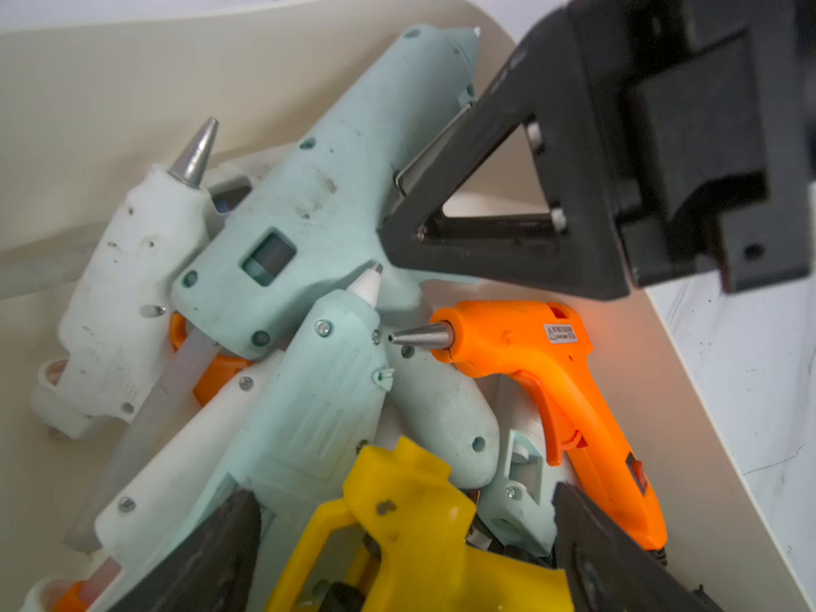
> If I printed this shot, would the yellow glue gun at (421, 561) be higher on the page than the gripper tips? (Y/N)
N.
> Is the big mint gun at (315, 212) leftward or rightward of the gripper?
I'm going with left.
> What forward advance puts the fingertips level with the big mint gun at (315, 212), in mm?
Estimated 56 millimeters.
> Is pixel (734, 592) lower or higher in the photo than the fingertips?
In the photo, pixel (734, 592) appears lower than the fingertips.
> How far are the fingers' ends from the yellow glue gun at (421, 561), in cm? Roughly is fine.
Around 2 centimeters, I'd say.
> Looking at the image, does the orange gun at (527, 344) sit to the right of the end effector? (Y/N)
Y.
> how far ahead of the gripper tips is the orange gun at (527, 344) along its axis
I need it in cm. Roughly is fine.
5 centimeters from the fingertips.
